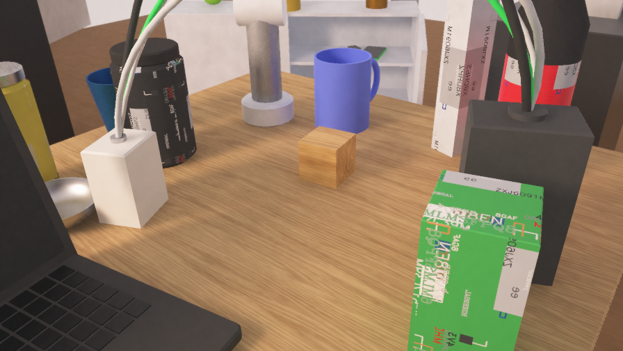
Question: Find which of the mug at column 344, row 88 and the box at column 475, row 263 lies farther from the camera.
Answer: It would be the mug.

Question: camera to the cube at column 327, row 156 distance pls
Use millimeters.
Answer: Close to 582 mm.

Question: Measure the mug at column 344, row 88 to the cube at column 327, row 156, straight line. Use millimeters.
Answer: Roughly 151 mm.

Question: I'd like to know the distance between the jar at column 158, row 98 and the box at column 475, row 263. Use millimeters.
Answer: ~434 mm

